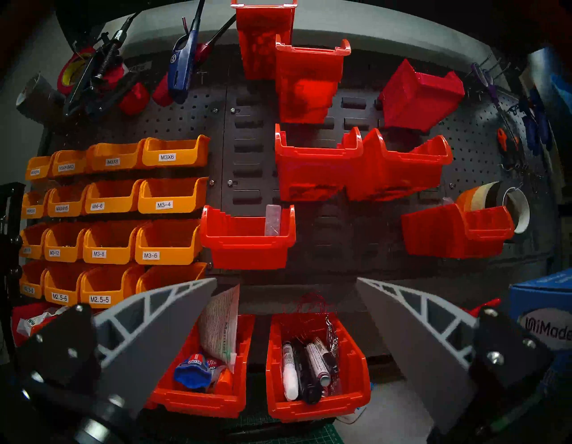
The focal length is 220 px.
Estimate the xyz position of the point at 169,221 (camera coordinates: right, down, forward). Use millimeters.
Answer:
(-203, -2, 369)

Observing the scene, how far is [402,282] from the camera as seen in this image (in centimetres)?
40.0

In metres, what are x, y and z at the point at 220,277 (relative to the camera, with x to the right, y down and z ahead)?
(-0.116, 0.099, 0.385)

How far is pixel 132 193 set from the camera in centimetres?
31.2

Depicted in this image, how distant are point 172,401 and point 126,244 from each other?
0.944 ft

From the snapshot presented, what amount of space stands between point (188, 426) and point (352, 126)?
0.594m

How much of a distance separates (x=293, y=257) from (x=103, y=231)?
1.118ft

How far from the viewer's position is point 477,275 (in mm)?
409

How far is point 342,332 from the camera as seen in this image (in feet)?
0.911

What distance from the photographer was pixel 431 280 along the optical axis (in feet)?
1.317

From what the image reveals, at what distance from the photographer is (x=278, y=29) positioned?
0.972 ft

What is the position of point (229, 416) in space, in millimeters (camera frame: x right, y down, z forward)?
(-59, 203, 197)

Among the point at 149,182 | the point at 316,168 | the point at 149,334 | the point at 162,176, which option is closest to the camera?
the point at 149,334

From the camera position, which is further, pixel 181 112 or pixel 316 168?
pixel 181 112

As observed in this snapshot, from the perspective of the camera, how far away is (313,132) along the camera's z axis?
420mm

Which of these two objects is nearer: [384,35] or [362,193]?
[362,193]

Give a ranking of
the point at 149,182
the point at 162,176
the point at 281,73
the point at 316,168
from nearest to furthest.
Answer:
the point at 316,168
the point at 281,73
the point at 149,182
the point at 162,176

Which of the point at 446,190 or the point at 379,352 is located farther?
the point at 446,190

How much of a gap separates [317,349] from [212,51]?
0.617 metres

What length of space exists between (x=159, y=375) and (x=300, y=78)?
0.343m

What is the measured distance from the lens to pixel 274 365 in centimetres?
21.8

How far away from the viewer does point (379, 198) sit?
0.369m

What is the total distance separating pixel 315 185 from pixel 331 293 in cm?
21.4
